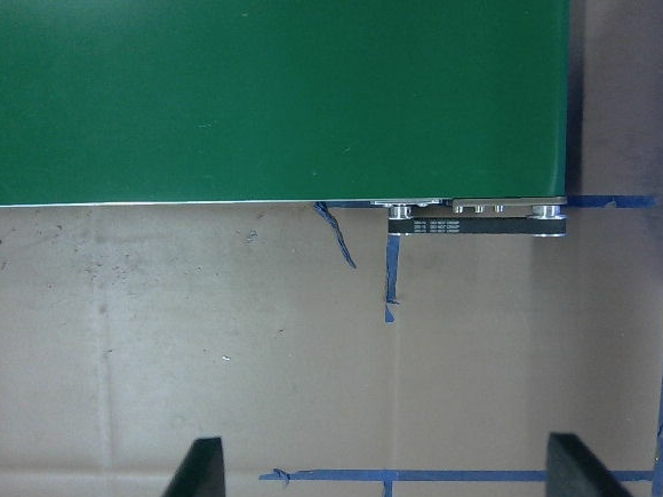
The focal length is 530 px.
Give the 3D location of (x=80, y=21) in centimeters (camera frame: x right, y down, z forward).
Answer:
(-16.9, -15.3, 36.1)

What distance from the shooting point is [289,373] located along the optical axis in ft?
1.494

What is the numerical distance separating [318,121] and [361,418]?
256mm

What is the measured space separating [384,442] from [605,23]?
390 mm

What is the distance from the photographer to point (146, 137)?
36.7cm

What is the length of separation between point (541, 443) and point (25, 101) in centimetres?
48.5

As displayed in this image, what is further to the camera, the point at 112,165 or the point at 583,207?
the point at 583,207

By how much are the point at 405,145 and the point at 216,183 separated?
0.132m

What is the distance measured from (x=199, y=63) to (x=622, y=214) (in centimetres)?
34.9

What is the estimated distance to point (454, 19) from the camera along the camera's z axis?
350 millimetres

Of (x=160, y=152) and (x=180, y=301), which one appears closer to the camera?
(x=160, y=152)

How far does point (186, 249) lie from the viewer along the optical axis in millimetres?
446

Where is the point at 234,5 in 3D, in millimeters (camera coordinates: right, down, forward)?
(-64, -162, 355)

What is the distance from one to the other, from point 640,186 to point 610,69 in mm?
98

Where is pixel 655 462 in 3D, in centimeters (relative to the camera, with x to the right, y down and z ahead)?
(28.4, 18.8, 45.2)

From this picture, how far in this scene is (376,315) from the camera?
44.6 centimetres

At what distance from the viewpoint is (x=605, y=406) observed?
17.60 inches

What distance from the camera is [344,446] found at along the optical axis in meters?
0.461

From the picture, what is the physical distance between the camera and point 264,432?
46.3 centimetres

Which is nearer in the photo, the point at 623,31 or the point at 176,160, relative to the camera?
the point at 176,160

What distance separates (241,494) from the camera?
1.542ft
